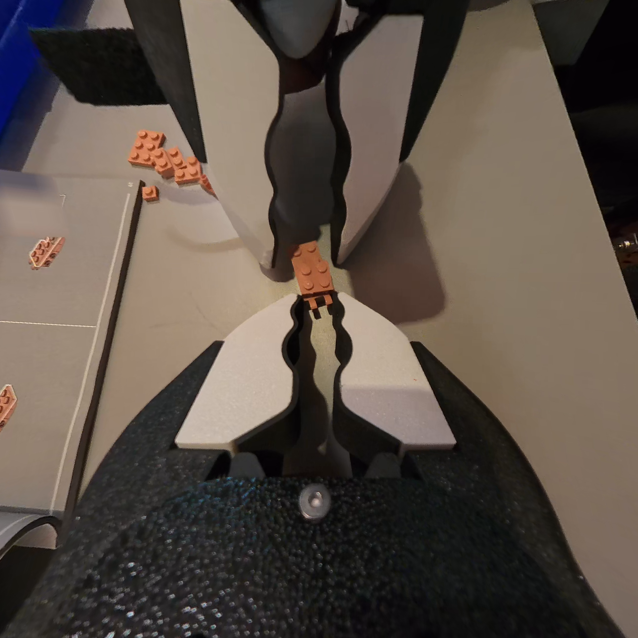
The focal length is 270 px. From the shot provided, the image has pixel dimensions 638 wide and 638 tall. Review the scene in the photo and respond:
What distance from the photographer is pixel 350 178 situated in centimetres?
11.1

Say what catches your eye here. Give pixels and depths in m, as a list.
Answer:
- table (483, 241): 0.151 m
- copper-brown plate assy (313, 272): 0.137 m

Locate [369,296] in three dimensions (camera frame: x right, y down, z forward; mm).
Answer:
(28, -12, 147)

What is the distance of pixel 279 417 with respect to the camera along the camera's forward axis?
68 mm

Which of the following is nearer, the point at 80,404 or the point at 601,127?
the point at 80,404

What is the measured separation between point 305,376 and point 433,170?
144mm

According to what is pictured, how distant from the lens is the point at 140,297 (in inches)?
6.00

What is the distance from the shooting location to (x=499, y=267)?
0.485 feet

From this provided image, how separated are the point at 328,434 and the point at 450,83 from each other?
0.754 ft

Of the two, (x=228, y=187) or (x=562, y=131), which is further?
(x=562, y=131)

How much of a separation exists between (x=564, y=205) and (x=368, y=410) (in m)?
0.177

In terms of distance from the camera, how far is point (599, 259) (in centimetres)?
14.6

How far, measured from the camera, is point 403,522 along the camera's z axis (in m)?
0.046

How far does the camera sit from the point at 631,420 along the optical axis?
0.129 metres

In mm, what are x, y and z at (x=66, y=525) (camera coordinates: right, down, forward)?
(-120, 98, 127)

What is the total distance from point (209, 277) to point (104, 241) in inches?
2.65

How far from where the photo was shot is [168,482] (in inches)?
2.17

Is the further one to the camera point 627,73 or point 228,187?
point 627,73
